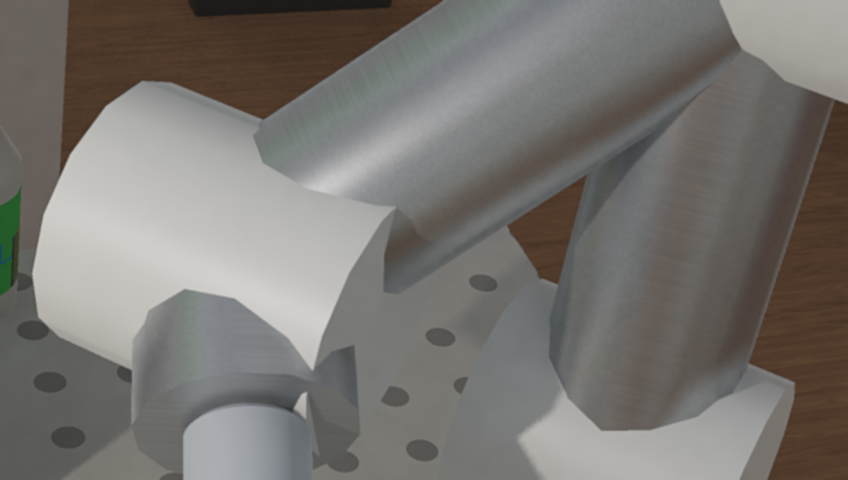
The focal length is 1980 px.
[request] What's the camera's distance to point (647, 203) in inches?
[reply] 28.6 inches
[request] i need the depth for point (836, 113)
Answer in inches.
[reply] 117.5 inches
[request] distance camera point (743, 460)
Answer in inches.
[reply] 29.9 inches
[request] Is point (718, 113) farther from the camera than point (49, 132), or is it the other way around?
[reply] point (49, 132)
